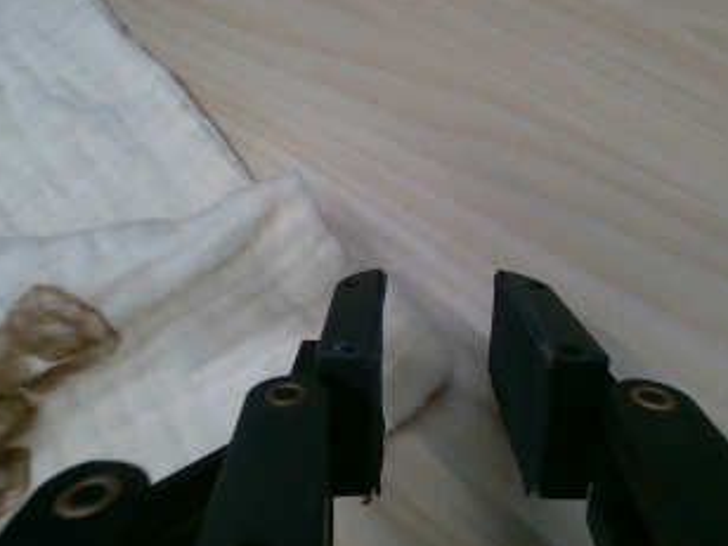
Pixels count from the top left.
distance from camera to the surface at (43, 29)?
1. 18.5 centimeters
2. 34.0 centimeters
1
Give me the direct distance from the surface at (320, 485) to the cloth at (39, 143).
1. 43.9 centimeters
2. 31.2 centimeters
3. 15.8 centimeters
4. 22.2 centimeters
3
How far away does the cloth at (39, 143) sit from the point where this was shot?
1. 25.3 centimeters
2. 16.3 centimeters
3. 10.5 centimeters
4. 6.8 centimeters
2
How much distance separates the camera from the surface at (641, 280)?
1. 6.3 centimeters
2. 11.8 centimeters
2
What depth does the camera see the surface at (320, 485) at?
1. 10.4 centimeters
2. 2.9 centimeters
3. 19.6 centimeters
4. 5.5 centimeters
4
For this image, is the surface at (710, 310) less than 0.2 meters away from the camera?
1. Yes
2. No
1
